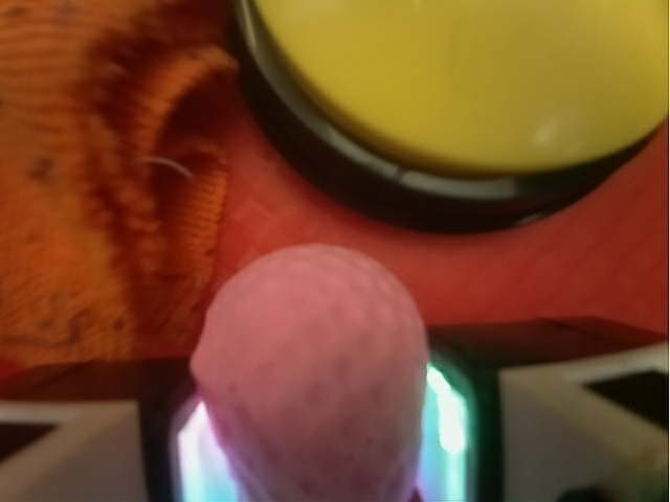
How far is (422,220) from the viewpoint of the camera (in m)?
0.07

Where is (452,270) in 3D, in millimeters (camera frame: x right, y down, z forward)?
(30, 3, 77)

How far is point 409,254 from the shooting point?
0.255 feet

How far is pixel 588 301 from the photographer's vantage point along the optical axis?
75 mm

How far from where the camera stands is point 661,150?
0.07 metres

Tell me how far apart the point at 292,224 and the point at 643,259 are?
0.267 ft

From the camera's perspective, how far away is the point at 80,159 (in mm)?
53

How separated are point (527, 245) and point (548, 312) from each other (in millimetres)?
16

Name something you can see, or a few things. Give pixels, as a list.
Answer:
- pink ball (315, 366)

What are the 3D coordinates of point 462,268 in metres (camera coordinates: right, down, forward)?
(0.032, 0.003, 0.077)

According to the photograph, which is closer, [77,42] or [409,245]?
[77,42]

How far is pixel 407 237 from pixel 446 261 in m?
0.01

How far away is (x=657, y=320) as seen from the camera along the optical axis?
0.07 m

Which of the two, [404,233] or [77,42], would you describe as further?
[404,233]

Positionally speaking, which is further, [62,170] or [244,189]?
[244,189]

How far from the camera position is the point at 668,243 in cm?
7.2

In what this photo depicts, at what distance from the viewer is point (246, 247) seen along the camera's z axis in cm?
7.7

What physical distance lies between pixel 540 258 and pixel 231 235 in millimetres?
69
